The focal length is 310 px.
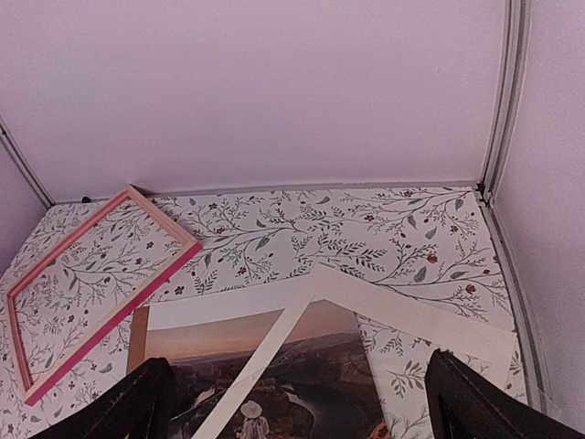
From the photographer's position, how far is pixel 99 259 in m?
0.546

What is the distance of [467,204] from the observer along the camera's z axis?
484 millimetres

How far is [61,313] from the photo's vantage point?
0.459 m

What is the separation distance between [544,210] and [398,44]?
31.4 cm

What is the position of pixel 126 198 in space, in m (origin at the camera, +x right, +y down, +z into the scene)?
(-0.408, -0.048, 0.683)

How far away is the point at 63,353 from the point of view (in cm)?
39.6

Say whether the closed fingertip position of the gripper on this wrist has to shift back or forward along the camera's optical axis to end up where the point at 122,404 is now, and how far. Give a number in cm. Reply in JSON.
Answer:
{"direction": "back", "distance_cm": 3.1}

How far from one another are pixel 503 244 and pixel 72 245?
86.6cm

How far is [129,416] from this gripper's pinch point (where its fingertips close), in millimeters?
55

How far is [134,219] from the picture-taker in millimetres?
617

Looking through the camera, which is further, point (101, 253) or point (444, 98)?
point (101, 253)

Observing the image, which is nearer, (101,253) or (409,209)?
(409,209)

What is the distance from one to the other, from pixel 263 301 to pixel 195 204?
0.288 m

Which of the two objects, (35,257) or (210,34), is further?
(35,257)

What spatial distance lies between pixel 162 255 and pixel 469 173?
1.940 feet

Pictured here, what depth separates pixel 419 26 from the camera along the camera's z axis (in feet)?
1.202

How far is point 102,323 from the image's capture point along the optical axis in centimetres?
41.4

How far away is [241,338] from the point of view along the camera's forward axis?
1.262ft

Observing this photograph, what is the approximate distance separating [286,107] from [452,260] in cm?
35.6

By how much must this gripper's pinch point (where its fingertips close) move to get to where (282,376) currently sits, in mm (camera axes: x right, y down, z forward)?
(-15, 137, 246)

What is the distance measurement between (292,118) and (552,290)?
47.3cm

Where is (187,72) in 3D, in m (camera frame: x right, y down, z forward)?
(-0.181, -0.246, 0.468)

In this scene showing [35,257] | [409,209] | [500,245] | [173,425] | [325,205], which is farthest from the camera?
[35,257]

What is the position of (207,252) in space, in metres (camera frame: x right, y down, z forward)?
(-0.146, 0.059, 0.510)

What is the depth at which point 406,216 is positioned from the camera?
0.493 m

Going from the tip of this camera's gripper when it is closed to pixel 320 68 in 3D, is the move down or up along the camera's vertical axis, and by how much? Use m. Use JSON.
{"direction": "up", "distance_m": 0.281}

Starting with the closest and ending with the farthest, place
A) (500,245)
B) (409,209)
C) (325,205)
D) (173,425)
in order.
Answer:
(173,425) < (500,245) < (409,209) < (325,205)
